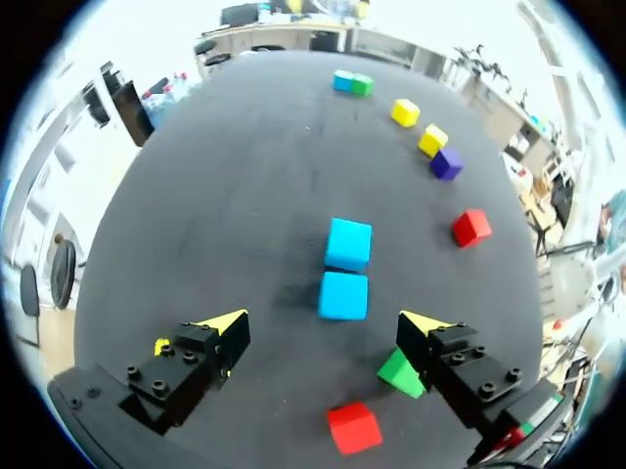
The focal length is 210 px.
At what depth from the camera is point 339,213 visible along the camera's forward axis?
0.635 ft

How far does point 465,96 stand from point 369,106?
6.544 ft

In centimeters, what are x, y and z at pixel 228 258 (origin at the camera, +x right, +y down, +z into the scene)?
(-8.2, 1.7, 16.5)

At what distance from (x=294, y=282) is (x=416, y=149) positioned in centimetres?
24.2

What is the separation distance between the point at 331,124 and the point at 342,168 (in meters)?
0.088

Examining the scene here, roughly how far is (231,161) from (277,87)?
0.697ft

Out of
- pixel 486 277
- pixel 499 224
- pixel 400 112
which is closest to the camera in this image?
pixel 486 277

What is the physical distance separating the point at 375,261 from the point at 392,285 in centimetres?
2.7

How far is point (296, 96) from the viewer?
0.286 m

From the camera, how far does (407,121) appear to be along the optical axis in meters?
0.264

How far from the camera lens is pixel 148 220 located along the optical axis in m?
0.170

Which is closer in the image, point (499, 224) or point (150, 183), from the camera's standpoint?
point (150, 183)

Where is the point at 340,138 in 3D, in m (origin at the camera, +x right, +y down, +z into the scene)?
(0.023, -0.130, 0.241)

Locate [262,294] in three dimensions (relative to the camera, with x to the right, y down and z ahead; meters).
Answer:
(-0.048, 0.045, 0.156)

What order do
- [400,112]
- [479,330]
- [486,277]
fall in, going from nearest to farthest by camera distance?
[479,330] < [486,277] < [400,112]

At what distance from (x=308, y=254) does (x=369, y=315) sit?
72 mm

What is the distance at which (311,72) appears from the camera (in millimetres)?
344

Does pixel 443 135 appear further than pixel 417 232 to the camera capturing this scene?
Yes

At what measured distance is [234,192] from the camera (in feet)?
0.634

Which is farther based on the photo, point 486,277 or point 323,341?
point 486,277

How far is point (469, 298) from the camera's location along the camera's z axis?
0.168m

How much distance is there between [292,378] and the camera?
13.0 cm

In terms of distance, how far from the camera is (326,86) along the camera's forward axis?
12.29 inches
